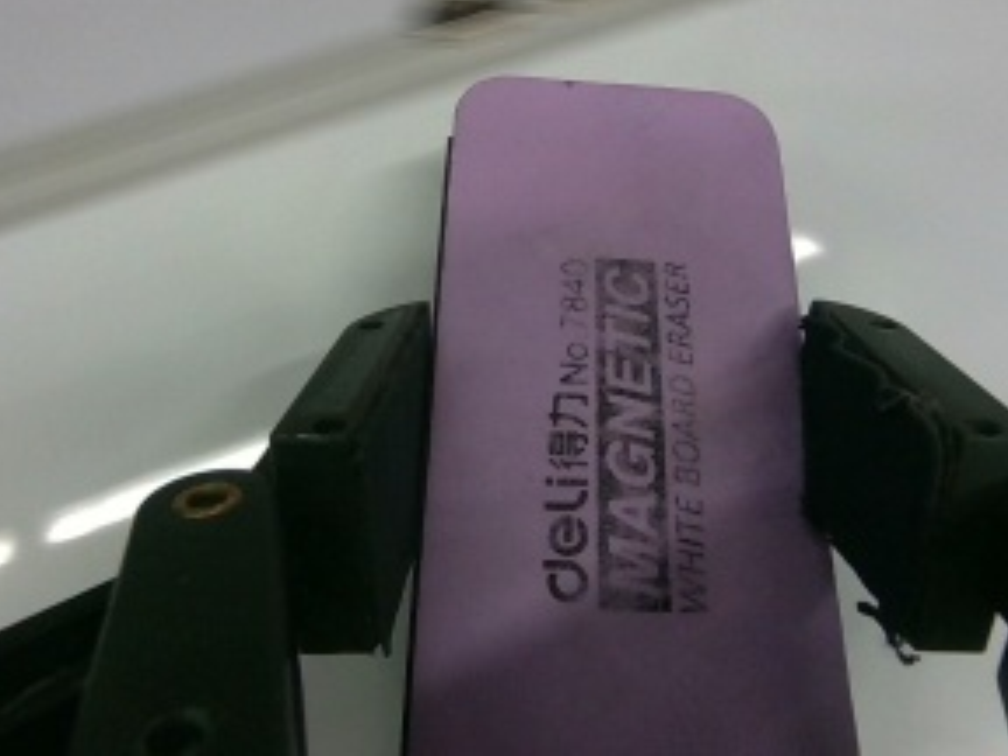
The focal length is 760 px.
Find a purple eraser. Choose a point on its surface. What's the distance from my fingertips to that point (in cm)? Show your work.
Where the fingertips would meet: at (610, 387), depth ≈ 11.4 cm
Purple eraser: at (624, 628), depth ≈ 7.8 cm
Ahead = object depth − fingertip depth = 7.8 − 11.4 = -3.6 cm
Right of the fingertips ≈ -0.2 cm
Down from the fingertips ≈ 2.3 cm
Straight-line distance = √(ahead² + right² + down²) = √((-3.6)² + (-0.2)² + 2.3²) = 4.3 cm
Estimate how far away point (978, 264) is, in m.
0.14
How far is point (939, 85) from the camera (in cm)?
16.3
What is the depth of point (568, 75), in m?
0.16
